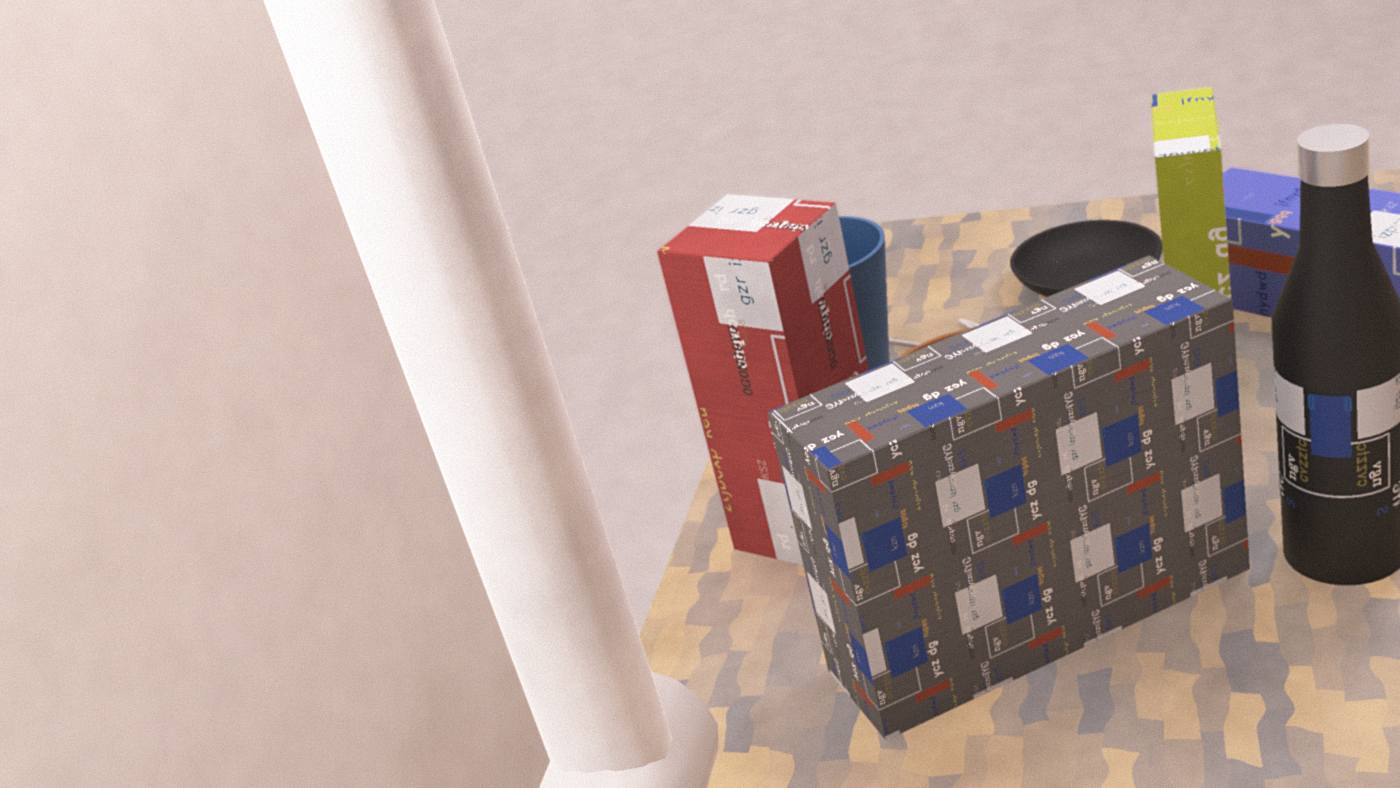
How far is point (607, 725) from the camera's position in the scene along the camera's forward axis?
565 mm

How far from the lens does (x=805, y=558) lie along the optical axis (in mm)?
800

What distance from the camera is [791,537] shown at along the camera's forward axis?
0.918 m

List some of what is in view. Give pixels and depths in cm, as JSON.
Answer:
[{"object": "bowl", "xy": [1080, 253], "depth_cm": 116.3}, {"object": "box", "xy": [1018, 489], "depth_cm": 75.6}]

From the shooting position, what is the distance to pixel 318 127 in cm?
46.3

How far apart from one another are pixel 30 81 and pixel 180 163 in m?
0.131

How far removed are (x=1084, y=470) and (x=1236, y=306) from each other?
13.82 inches

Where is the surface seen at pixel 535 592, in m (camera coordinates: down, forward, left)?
(0.066, 0.535, 0.055)

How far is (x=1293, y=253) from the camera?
1006 mm

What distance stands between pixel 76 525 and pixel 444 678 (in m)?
0.444

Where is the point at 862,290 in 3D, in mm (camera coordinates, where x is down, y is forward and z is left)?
(-66, 1025, -103)

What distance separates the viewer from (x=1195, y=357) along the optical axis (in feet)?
2.509

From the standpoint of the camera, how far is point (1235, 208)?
1037 mm

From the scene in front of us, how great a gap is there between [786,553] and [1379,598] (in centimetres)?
31.5

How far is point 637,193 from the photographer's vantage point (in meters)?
3.775

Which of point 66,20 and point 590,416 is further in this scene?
point 590,416

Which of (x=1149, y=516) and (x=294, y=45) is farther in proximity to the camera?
(x=1149, y=516)

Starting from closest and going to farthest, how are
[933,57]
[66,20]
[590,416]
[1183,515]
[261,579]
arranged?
1. [1183,515]
2. [66,20]
3. [261,579]
4. [590,416]
5. [933,57]
